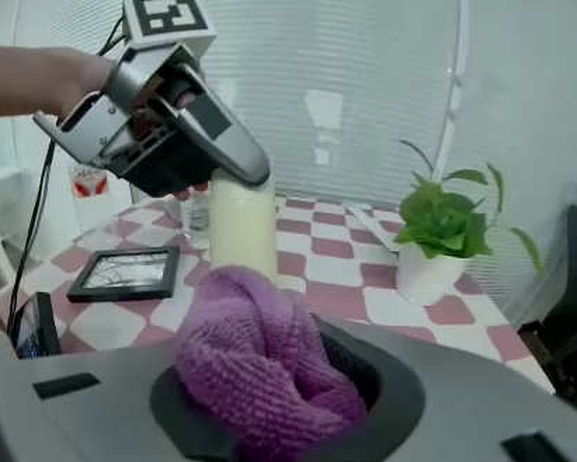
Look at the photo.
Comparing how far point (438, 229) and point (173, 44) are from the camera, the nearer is point (173, 44).
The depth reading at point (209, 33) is 0.117 m.
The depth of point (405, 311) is 0.272 m.
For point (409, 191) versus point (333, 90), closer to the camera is point (333, 90).
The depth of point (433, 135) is 0.540 m.
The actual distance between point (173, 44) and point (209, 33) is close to 0.032 m.
